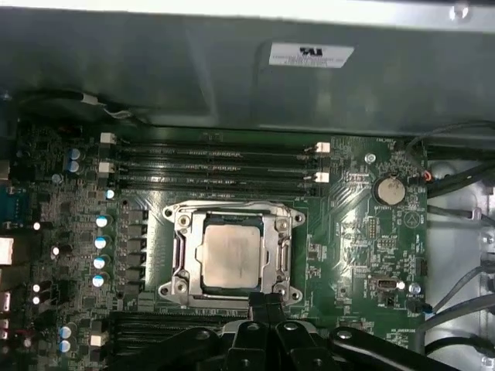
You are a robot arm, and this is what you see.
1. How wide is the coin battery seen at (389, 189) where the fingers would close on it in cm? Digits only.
2.3
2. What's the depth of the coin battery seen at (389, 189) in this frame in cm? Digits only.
22.0
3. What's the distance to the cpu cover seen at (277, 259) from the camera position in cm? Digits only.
21.5
